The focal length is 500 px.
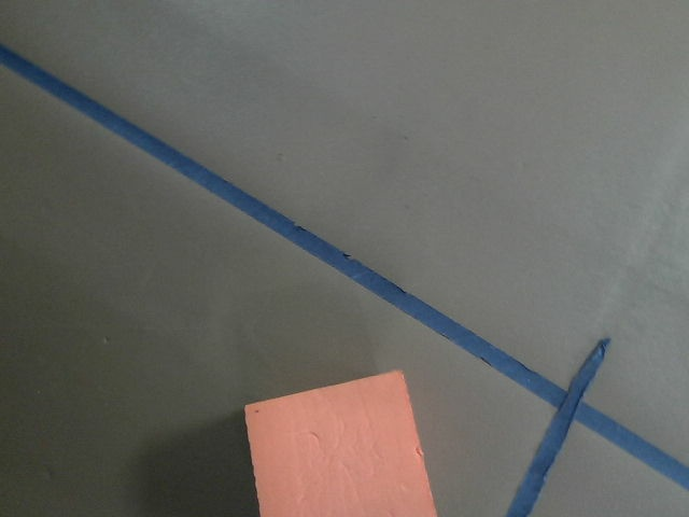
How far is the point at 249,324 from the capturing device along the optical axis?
249 mm

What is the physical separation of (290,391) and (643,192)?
8.83 inches

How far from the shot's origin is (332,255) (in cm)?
26.1

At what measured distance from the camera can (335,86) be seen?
0.287 metres

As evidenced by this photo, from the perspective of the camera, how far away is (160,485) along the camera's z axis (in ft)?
0.748

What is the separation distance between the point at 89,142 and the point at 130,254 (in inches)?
2.68

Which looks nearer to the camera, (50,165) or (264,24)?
(50,165)

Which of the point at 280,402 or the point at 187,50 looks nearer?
the point at 280,402

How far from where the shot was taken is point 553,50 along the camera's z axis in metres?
0.303

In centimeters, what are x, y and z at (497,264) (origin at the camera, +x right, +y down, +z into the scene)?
(8.1, 0.2, 26.6)

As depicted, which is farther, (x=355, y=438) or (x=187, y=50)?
(x=187, y=50)

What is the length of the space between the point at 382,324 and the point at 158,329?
0.363ft

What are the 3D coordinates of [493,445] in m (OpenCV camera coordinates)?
(0.072, 0.089, 0.242)

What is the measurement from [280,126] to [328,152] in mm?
31

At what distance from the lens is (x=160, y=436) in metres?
0.233

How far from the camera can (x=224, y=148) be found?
10.73 inches

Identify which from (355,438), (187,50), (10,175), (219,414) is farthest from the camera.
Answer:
(187,50)

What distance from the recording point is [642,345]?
26.0 centimetres

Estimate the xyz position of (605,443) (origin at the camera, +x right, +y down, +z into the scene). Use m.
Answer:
(0.129, 0.090, 0.246)

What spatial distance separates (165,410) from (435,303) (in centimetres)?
14.2

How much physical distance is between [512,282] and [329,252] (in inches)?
3.84

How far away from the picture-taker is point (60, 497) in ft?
0.735

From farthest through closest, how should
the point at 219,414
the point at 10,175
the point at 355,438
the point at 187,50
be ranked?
1. the point at 187,50
2. the point at 10,175
3. the point at 219,414
4. the point at 355,438
